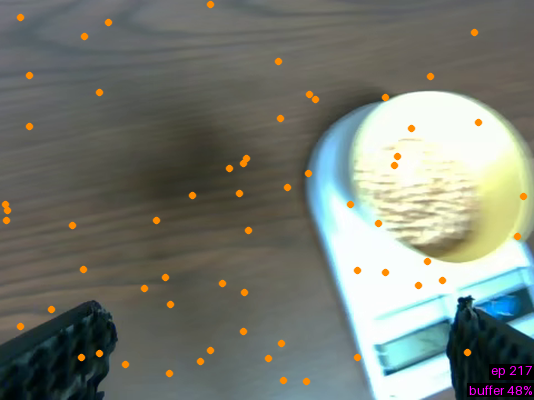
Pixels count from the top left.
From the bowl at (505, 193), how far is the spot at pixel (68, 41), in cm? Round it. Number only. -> 39
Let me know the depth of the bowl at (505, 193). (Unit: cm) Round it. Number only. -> 24
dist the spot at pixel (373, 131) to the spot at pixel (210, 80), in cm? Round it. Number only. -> 16
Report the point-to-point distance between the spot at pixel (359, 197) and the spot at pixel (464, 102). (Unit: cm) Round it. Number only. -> 10
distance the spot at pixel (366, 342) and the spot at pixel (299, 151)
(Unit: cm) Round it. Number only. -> 16
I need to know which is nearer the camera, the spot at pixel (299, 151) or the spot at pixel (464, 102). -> spot at pixel (464, 102)
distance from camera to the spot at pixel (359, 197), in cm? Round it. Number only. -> 23
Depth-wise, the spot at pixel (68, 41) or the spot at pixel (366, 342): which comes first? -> spot at pixel (366, 342)
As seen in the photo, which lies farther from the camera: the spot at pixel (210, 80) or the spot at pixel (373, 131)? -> spot at pixel (210, 80)
